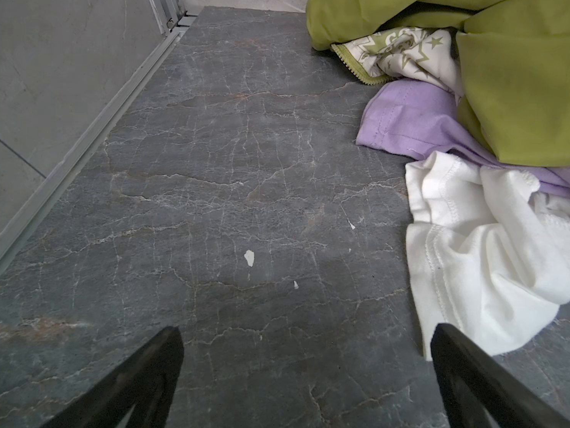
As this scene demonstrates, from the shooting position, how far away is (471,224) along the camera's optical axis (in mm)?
159

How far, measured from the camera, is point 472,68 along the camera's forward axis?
0.512ft

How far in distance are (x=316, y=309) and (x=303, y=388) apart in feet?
0.118

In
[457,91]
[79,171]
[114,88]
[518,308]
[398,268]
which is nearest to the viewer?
[518,308]

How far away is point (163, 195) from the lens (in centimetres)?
19.8

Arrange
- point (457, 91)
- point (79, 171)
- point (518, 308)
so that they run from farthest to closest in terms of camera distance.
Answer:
point (79, 171), point (457, 91), point (518, 308)

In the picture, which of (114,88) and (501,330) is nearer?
(501,330)

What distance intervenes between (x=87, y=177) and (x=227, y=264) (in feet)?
0.440

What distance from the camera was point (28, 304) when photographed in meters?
0.166

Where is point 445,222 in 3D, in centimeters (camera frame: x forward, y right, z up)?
(16.4, 10.8, -0.5)

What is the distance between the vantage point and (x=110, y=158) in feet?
0.719

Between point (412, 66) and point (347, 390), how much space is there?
0.219 metres

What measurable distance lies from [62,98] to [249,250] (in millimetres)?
262

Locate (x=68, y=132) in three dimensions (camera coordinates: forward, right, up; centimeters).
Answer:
(28.7, -22.4, 8.0)

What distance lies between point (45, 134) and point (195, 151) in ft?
0.544

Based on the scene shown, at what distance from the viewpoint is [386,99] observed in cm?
20.5

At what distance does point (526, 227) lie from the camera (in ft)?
0.410

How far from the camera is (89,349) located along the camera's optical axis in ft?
0.496

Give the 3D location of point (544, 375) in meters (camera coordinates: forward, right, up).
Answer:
(0.125, 0.134, -0.077)

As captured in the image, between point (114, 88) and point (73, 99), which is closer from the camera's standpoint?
point (73, 99)

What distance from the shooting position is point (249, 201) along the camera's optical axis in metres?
0.190

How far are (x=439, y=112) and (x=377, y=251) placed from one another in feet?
0.377

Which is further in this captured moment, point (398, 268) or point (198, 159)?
point (198, 159)
